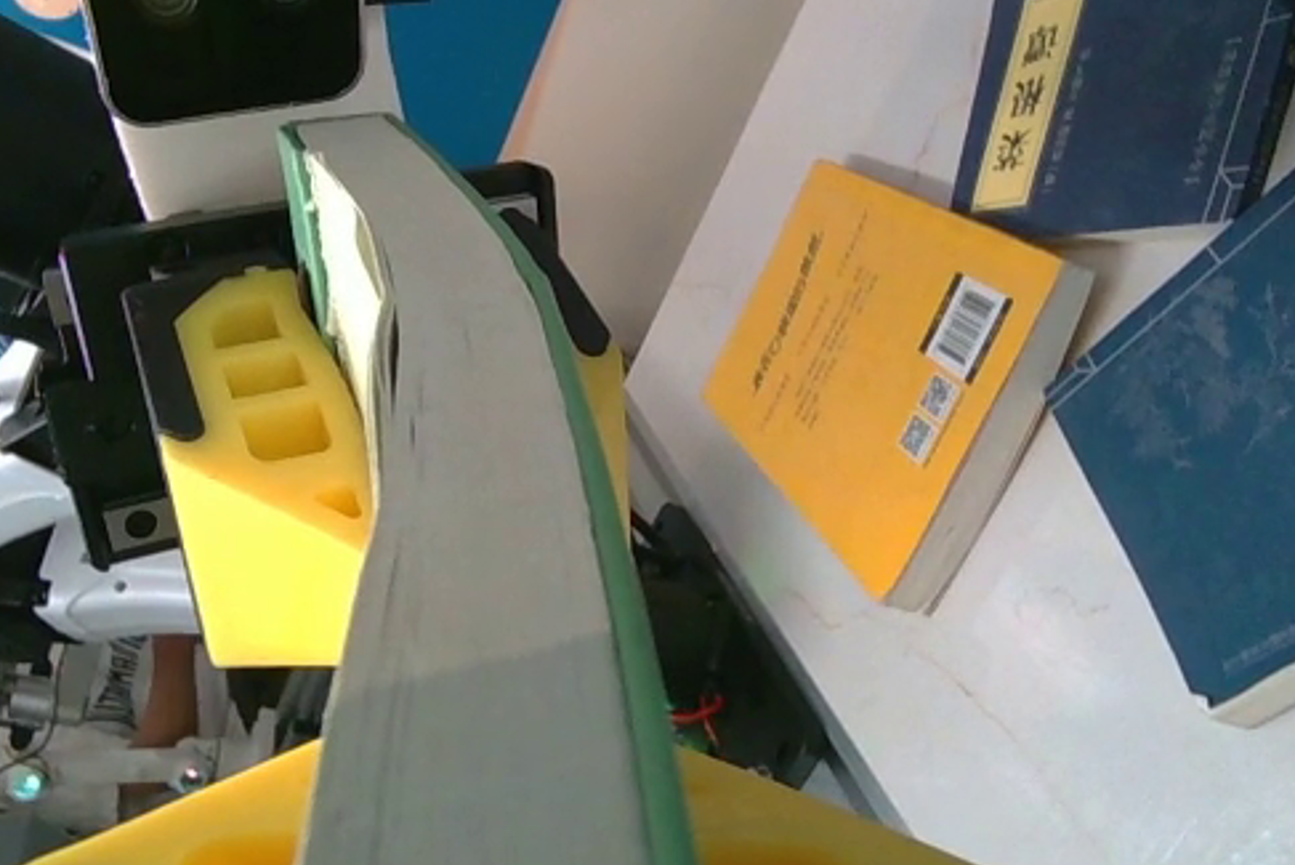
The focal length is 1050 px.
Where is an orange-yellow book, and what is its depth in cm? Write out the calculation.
Pixel: (889, 373)
Opposite edges: (810, 527), (963, 217)
Span in the image = √((963 - 810)² + (527 - 217)²) = 346 px
Actual span ≈ 14.2 cm
Depth = focal length · actual span / span in the image = 1050 · 14.2 / 346 = 43.1 cm
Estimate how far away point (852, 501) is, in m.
0.429
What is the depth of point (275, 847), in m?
0.069
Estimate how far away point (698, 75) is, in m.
0.719
